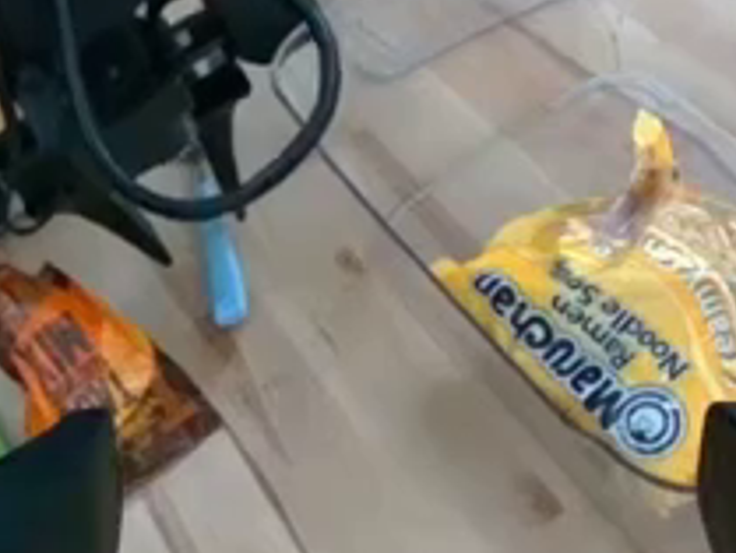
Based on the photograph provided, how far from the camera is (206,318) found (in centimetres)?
51.1

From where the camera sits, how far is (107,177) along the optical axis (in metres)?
0.406

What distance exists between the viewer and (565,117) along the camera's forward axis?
1.719 feet

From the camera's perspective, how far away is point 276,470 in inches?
17.85

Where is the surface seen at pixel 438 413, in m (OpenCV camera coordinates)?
(0.027, 0.053, 0.449)

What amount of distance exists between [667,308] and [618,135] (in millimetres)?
141

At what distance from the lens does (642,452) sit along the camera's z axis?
0.370 meters

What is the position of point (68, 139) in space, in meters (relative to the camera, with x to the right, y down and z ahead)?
(-0.113, -0.052, 0.428)

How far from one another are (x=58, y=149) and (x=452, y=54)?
0.217 m

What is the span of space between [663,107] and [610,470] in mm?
179

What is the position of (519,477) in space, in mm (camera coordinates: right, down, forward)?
(55, 73, 423)

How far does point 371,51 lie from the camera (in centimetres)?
58.5

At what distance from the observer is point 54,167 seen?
45.1cm

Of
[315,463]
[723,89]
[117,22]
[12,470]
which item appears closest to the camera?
[12,470]

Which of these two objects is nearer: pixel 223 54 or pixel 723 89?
pixel 223 54

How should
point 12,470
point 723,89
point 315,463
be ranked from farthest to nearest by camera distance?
point 723,89 > point 315,463 > point 12,470

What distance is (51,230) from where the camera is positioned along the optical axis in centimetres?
57.7

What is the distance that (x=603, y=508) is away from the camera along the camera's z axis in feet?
1.335

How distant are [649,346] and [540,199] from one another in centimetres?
12.9

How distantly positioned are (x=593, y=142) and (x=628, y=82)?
1.51 inches

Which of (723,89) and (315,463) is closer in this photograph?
(315,463)

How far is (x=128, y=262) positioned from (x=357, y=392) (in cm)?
14.7

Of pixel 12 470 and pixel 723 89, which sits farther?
pixel 723 89
